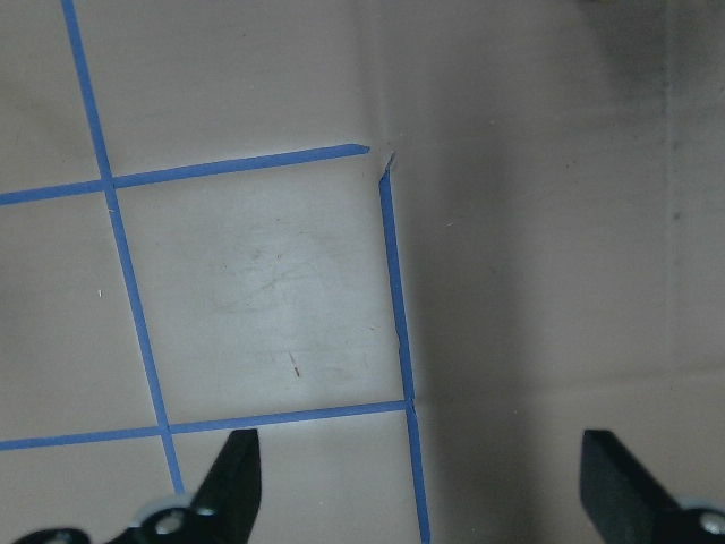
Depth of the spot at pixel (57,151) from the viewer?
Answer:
about 45.5 cm
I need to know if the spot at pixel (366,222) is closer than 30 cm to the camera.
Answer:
nope
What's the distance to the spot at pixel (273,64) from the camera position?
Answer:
about 43.5 cm
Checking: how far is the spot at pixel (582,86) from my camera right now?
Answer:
about 43.1 cm
